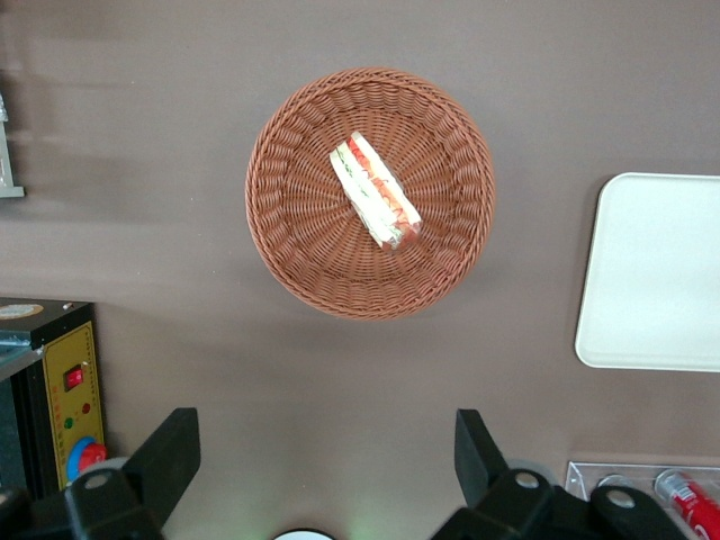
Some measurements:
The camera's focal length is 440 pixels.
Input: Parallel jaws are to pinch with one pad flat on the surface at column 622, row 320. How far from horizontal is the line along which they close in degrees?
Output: 90 degrees
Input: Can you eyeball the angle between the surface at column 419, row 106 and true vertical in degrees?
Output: 25 degrees
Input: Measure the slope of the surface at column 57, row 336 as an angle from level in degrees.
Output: 89 degrees
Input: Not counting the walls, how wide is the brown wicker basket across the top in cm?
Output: 27.4 centimeters
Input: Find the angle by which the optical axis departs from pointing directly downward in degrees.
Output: 13 degrees
